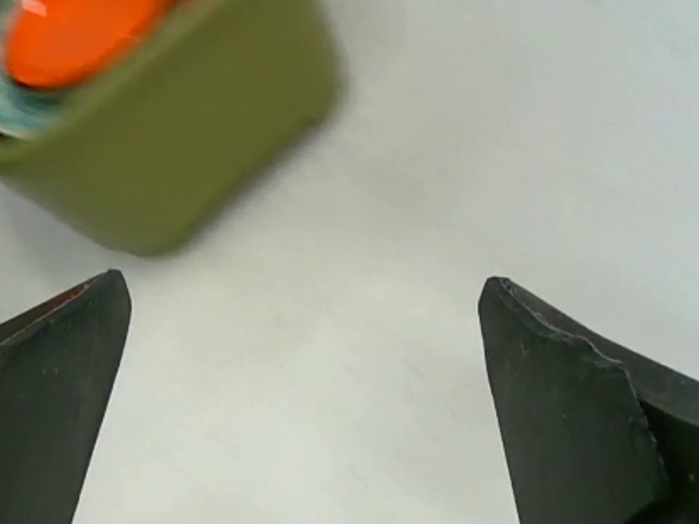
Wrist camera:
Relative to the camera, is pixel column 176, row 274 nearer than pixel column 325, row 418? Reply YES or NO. NO
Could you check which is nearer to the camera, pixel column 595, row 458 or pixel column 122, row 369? pixel column 595, row 458
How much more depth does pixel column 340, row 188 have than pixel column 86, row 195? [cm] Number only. 6.4
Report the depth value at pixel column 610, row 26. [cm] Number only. 45.8
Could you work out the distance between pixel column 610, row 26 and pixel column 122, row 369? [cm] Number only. 41.4
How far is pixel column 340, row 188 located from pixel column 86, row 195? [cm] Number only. 16.8
